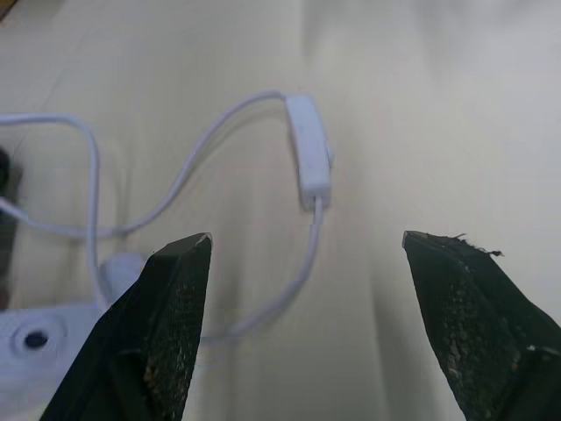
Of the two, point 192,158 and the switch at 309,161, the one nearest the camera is the switch at 309,161.
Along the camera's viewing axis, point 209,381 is 14.9 cm out.
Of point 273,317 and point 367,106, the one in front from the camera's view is point 273,317.
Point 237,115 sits 21.7 cm from the camera.
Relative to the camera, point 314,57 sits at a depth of 22.4 cm.
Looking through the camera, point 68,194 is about 22.2 cm away.
